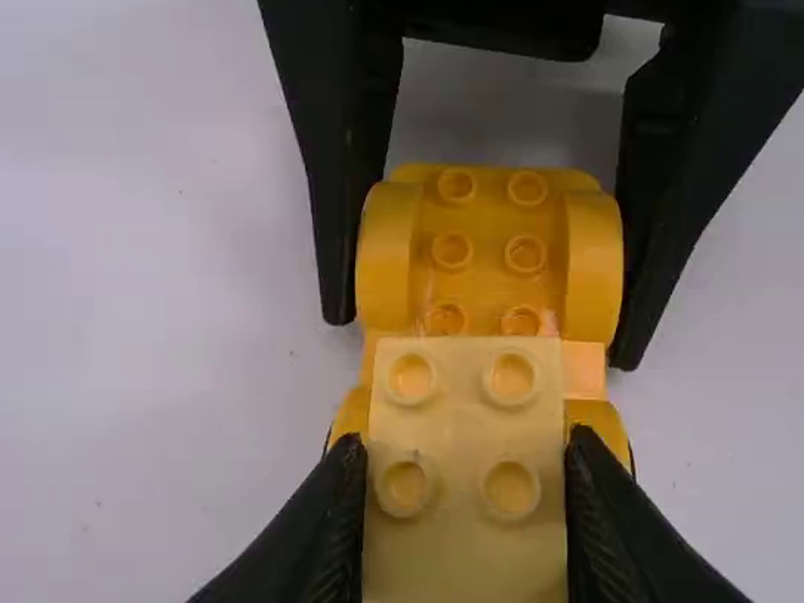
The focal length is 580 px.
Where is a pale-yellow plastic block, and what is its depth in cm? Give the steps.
Position in the image: (465, 514)
Opposite edges: (369, 470), (561, 470)
Apparent size = 561 - 369 = 192 px
True size ≈ 2.8 cm
Depth = focal length * true size / apparent size = 580 * 2.8 / 192 = 8.5 cm
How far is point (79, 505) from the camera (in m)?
0.13
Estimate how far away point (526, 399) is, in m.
0.09
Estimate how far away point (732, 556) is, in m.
0.12
